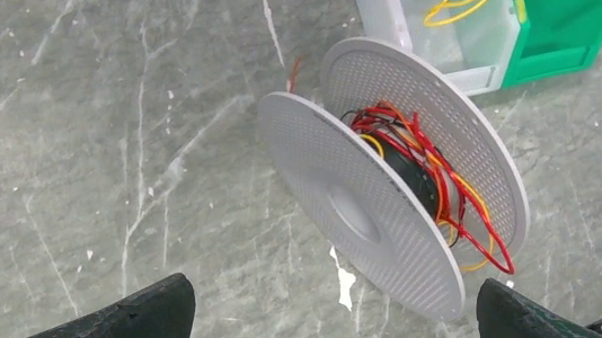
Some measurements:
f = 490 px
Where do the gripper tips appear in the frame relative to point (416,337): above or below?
above
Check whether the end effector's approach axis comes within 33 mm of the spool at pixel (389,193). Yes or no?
no
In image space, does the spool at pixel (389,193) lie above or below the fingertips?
above
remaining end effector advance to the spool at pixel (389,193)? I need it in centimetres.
10.2
